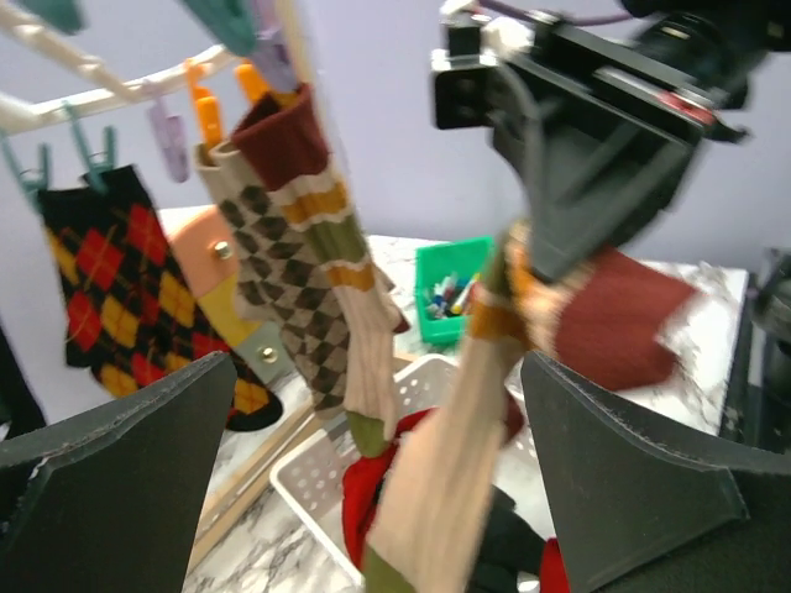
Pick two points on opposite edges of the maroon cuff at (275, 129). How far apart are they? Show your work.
Actual size ~ 5.0 cm
Opposite edges: (266, 96), (289, 180)
Size in pixels = sqrt((289 - 266)**2 + (180 - 96)**2) = 87 px
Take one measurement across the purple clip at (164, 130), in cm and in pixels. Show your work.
Actual size ~ 2.4 cm
Opposite edges: (154, 134), (183, 125)
Size in pixels = sqrt((183 - 154)**2 + (134 - 125)**2) = 30 px
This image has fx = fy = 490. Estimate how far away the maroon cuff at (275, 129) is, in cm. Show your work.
Depth = focal length * actual size / size in pixels = 490 * 5.0 / 87 = 28.2 cm
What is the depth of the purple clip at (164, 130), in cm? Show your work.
Depth = focal length * actual size / size in pixels = 490 * 2.4 / 30 = 39.2 cm
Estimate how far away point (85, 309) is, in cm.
44.1
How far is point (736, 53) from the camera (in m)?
0.235
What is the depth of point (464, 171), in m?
0.898
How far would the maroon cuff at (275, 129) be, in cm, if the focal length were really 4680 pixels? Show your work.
Depth = focal length * actual size / size in pixels = 4680 * 5.0 / 87 = 269.0 cm
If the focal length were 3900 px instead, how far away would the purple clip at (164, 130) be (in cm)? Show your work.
Depth = focal length * actual size / size in pixels = 3900 * 2.4 / 30 = 312.0 cm
